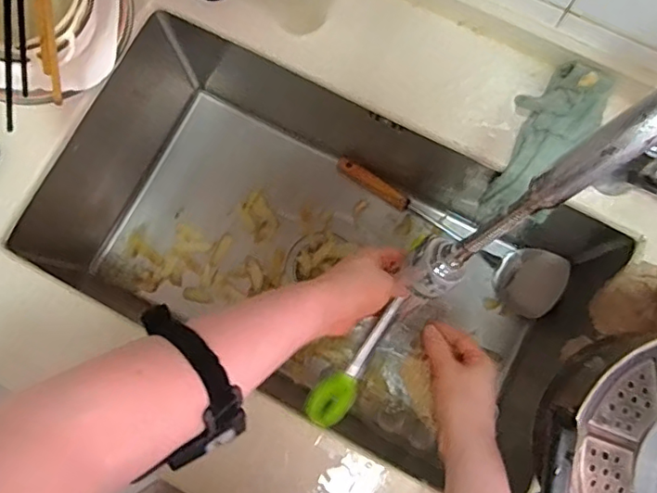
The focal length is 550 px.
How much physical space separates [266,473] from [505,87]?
1.609ft

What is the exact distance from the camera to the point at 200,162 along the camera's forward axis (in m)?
0.858

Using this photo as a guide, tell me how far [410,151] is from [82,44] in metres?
0.482

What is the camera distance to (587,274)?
2.441ft

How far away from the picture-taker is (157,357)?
367mm

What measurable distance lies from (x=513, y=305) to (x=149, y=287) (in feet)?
1.741

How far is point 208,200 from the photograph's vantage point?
85.2 cm

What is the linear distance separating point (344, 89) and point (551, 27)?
231 mm

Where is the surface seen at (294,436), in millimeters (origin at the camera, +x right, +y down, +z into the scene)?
(-34, 193, 564)

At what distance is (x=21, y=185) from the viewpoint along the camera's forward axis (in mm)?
630

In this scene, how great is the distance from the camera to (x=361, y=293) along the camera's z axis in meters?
0.500

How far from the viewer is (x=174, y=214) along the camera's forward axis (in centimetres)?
85.4

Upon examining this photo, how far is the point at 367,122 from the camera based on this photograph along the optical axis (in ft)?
2.844

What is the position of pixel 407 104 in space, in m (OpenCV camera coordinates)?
(0.091, -0.163, 0.635)

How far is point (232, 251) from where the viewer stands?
835mm

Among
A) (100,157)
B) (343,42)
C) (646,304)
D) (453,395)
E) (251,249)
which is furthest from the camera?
(251,249)

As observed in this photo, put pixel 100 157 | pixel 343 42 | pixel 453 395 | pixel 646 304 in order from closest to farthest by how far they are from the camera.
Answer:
1. pixel 453 395
2. pixel 646 304
3. pixel 343 42
4. pixel 100 157

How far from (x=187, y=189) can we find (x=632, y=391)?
0.649 m

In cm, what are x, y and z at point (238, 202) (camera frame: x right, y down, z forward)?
(-13.8, -6.7, 84.7)

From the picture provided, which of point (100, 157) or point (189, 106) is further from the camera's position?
point (189, 106)

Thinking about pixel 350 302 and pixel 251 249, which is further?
pixel 251 249

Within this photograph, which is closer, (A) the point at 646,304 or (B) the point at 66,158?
(A) the point at 646,304

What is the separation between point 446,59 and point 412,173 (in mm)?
260
